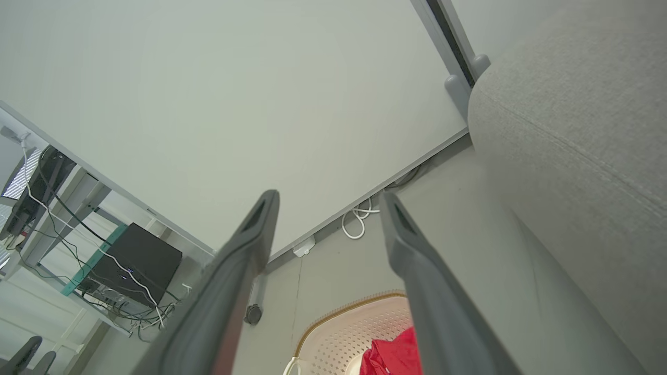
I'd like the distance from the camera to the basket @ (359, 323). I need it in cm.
Roughly 51.1 centimeters.
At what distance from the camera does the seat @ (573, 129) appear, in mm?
222 millimeters or so.
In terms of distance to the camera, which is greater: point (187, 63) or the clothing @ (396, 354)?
Point (187, 63).
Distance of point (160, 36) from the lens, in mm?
572 millimeters, roughly.
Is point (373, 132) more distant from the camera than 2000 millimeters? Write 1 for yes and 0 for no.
0
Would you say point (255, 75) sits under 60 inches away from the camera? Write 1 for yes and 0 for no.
1
